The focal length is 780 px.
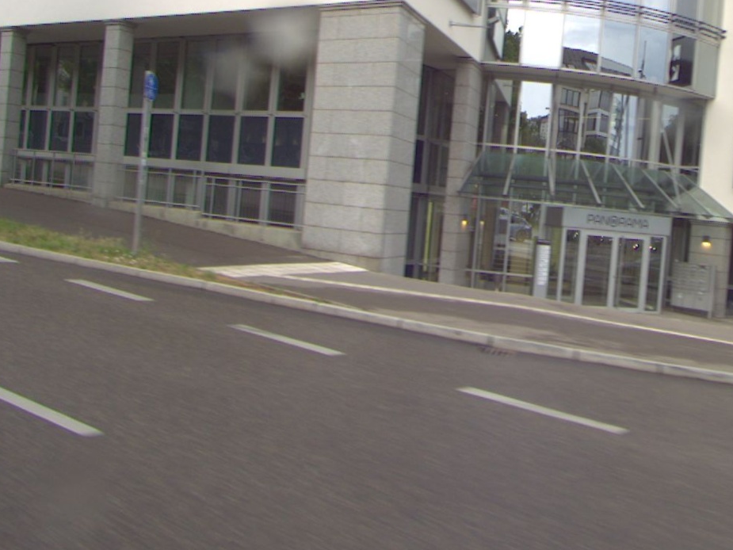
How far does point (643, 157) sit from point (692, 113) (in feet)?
7.18

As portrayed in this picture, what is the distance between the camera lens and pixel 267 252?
16.9 m

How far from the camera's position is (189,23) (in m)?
20.4

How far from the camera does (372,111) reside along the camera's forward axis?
15.7 metres

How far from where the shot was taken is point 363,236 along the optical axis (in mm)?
15921

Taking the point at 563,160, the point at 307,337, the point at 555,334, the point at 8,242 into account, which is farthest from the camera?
the point at 563,160

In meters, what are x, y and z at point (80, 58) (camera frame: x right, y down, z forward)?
(-8.59, -6.48, 26.05)

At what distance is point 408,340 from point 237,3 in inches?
455

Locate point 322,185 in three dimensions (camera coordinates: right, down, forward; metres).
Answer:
(-0.84, -1.80, 16.62)

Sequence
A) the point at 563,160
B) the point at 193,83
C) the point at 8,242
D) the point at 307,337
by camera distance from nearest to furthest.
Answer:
the point at 307,337
the point at 8,242
the point at 563,160
the point at 193,83

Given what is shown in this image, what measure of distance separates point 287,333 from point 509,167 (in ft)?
44.1

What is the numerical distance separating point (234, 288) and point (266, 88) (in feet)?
49.5

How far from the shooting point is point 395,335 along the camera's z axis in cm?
979

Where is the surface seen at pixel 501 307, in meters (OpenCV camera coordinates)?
(2.26, 0.53, 13.01)

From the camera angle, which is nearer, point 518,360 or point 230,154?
point 518,360

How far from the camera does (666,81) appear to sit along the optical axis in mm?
20476

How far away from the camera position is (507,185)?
20247 mm

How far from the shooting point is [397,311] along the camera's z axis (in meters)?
11.1

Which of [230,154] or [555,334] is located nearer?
[555,334]

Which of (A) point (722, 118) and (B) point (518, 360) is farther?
(A) point (722, 118)

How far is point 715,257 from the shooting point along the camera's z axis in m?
21.5

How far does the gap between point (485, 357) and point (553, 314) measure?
4.30 m

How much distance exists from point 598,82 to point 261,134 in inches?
366
